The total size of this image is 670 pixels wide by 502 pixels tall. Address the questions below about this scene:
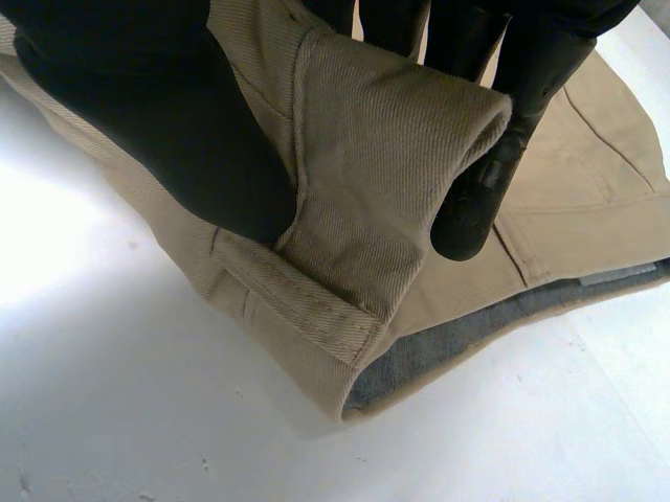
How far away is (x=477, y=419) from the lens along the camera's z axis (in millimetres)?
173

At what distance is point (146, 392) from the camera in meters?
0.138

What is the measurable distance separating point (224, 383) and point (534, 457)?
0.134m

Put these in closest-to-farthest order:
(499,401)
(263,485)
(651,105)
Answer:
(263,485), (499,401), (651,105)

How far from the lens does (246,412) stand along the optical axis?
14.6cm

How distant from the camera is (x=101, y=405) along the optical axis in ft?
0.436

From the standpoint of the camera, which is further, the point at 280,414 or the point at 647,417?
the point at 647,417

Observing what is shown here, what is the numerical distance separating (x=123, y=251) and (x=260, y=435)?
0.278ft

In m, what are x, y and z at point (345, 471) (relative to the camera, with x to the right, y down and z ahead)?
(0.005, 0.080, 0.147)

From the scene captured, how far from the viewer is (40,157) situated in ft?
0.528

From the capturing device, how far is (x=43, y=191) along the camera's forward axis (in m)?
0.155

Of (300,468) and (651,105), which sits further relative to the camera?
(651,105)

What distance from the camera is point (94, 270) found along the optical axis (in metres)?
0.150

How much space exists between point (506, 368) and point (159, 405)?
147mm

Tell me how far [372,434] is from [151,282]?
0.332ft

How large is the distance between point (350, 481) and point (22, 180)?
0.165 metres

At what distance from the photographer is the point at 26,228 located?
0.148 metres

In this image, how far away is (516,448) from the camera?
173 mm

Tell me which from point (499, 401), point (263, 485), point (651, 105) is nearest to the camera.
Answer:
point (263, 485)

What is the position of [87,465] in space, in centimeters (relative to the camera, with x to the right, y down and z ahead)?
(-7.5, 6.7, 12.5)

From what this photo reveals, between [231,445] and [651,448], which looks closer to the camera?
[231,445]

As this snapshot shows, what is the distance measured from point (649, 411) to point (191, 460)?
219 mm

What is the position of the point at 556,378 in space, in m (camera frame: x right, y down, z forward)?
(0.108, 0.062, 0.196)
